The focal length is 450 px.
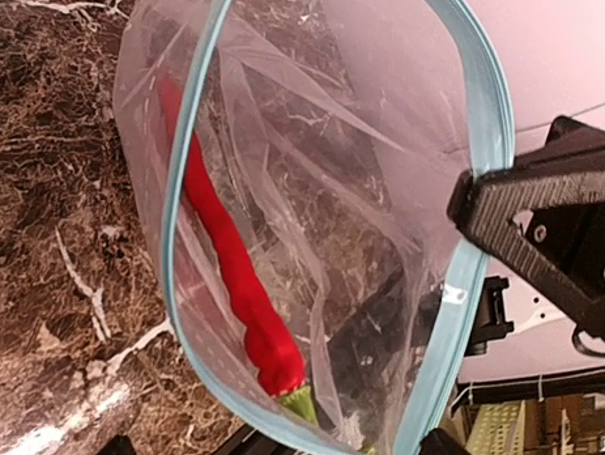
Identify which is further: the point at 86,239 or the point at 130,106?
the point at 130,106

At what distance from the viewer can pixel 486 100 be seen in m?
0.11

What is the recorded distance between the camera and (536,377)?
660 millimetres

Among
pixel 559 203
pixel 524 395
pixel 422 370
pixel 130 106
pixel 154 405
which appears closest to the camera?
pixel 559 203

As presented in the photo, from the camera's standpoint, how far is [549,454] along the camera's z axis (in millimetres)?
3496

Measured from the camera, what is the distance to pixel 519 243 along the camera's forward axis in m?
0.12

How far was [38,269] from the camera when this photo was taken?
0.21m

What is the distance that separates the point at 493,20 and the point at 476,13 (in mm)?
28

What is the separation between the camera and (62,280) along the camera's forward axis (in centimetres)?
22.4

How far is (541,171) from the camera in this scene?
0.375 ft

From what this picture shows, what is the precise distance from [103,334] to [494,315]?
0.37 m

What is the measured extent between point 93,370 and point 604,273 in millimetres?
250

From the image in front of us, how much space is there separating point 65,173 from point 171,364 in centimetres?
13.8

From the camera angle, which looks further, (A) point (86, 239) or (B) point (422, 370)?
(A) point (86, 239)

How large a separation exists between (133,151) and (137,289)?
0.09 meters

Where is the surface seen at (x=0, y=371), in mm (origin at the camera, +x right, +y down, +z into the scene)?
(-151, 74, 182)

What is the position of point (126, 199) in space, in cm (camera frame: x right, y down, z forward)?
(-11.4, -1.8, 27.3)

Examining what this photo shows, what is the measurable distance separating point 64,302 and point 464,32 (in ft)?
0.75

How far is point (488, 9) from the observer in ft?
1.86

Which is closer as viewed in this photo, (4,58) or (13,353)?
(13,353)

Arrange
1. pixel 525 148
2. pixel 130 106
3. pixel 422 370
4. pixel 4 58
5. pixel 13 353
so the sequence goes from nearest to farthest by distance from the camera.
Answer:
pixel 422 370, pixel 13 353, pixel 4 58, pixel 130 106, pixel 525 148

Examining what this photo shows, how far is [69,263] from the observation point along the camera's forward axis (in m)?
0.23

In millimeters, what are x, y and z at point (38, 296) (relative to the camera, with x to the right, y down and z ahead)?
(-141, 38, 210)
